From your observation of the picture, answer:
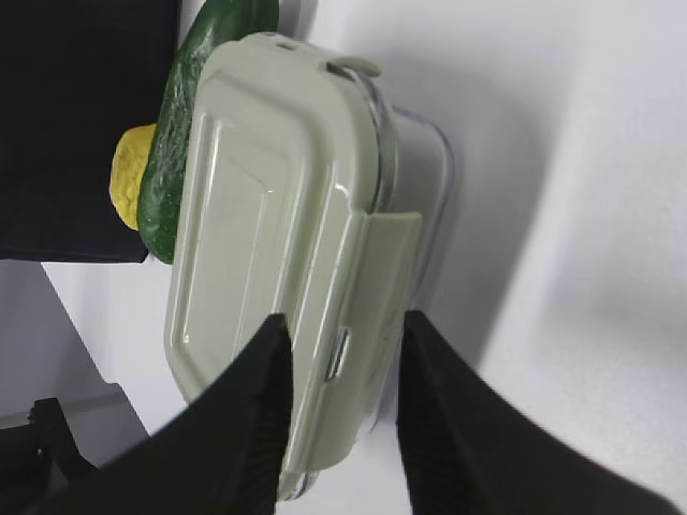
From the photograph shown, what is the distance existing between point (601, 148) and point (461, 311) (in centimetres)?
6.4

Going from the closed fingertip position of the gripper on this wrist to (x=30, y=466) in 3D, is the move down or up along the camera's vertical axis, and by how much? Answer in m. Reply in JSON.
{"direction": "down", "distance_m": 0.216}

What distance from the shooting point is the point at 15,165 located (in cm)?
30.8

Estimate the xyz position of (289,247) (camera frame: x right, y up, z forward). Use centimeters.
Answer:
(-1.5, -0.2, 13.5)

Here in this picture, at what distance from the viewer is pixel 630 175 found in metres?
0.125

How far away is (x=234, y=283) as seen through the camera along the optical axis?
0.547 ft

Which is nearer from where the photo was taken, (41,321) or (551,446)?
(551,446)

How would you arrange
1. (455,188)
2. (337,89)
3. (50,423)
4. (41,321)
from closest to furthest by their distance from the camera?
(337,89) < (455,188) < (50,423) < (41,321)

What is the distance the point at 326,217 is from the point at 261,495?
64 mm

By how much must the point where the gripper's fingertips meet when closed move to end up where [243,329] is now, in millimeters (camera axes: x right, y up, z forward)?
(-31, -3, 42)

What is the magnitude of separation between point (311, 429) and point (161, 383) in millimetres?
293

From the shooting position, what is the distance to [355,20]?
7.76 inches

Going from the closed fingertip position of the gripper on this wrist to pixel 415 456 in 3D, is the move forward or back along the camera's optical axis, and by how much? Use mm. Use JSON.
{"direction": "back", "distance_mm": 23}

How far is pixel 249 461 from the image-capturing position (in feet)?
0.231

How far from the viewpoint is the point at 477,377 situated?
0.090 m

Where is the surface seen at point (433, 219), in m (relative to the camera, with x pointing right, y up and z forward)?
(0.028, 0.006, 0.169)

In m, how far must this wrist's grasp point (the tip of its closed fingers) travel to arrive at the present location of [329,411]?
0.022

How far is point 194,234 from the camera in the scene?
0.617 feet

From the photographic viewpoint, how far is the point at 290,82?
5.48 inches

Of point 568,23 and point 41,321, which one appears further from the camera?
point 41,321

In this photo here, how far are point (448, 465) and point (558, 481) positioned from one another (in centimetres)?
1.5

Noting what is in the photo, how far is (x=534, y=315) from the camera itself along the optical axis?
0.480 ft

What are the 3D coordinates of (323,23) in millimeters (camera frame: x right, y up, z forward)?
(-9, 87, 213)

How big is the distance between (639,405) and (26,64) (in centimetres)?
33.1

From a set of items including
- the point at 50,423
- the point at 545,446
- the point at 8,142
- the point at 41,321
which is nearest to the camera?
the point at 545,446

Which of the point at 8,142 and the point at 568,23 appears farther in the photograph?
the point at 8,142

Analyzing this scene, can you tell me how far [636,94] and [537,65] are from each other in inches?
1.10
